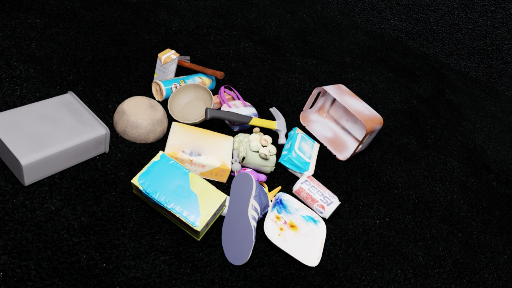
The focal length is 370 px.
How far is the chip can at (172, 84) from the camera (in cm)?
130.4
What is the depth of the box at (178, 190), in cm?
93.8
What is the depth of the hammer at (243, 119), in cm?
122.2
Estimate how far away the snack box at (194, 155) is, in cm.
109.2
